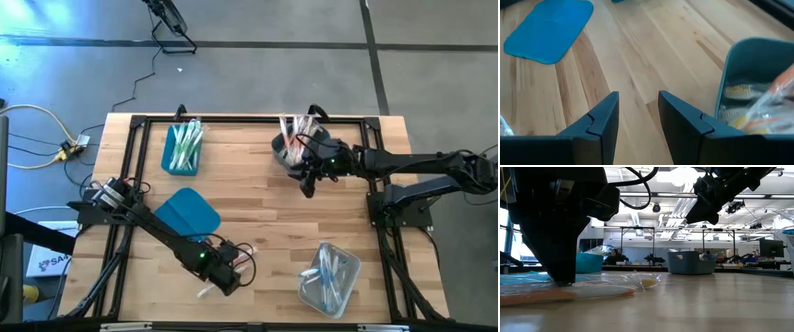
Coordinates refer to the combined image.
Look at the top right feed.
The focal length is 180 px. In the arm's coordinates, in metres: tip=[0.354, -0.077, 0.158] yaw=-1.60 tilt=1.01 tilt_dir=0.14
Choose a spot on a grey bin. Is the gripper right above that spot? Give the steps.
Grey bin: pixel (757, 78)
Spot straight below the gripper: (663, 150)
Error right in the picture ≈ 0.143 m
Error up in the picture ≈ 0.084 m
Picture right, in the arm's axes = (cos(yaw), sin(yaw)) = (cos(-1.60), sin(-1.60)) = (-0.029, -1.000)
Picture up, in the arm's axes = (-sin(yaw), cos(yaw)) = (1.000, -0.029)
Move = error right × picture right + error up × picture up = 0.143 × (-0.029, -1.000) + 0.084 × (1.000, -0.029) = (0.080, -0.145) m
Goal = tip + move = (0.354, -0.077) + (0.080, -0.145) = (0.434, -0.222) m
Length of the move = √(0.080² + (-0.145)²) = 0.166 m
Lined up (within 0.02 m)? 0.166 ≥ 0.02, so no
